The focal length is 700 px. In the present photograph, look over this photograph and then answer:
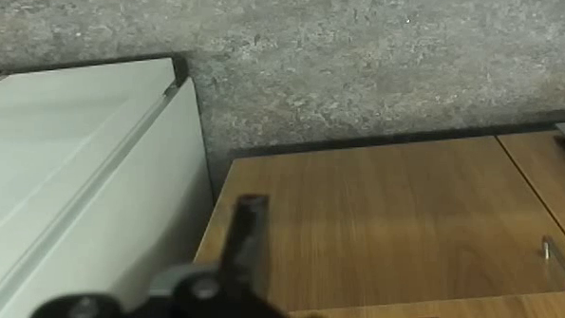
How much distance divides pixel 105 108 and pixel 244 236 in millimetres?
811

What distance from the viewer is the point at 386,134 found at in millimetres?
1310

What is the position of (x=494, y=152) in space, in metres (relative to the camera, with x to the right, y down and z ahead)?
(0.337, -0.011, 1.091)

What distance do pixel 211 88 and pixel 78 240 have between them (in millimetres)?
638

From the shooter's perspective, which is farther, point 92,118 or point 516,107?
point 516,107

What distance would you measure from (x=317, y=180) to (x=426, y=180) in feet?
0.553

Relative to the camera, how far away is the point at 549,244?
29.59 inches

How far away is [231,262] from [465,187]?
2.917 ft

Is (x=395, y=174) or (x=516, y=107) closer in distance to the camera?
(x=395, y=174)

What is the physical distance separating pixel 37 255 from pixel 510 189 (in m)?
0.619

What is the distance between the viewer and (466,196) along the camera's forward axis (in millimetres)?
941

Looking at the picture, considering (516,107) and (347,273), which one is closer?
(347,273)

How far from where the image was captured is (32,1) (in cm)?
128.9

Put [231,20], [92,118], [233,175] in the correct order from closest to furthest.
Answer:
[92,118] < [233,175] < [231,20]

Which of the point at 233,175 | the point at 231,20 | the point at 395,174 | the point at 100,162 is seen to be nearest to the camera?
the point at 100,162

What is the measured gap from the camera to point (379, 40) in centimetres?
125.4

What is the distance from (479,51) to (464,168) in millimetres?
300

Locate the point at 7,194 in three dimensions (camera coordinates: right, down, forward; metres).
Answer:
(-0.251, 0.032, 0.655)

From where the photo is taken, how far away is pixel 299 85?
4.244 feet

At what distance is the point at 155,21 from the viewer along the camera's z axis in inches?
50.40

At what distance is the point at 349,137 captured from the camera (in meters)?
1.317

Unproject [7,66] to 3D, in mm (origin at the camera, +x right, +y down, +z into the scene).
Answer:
(-517, -175, 1336)

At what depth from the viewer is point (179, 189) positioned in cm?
111.6
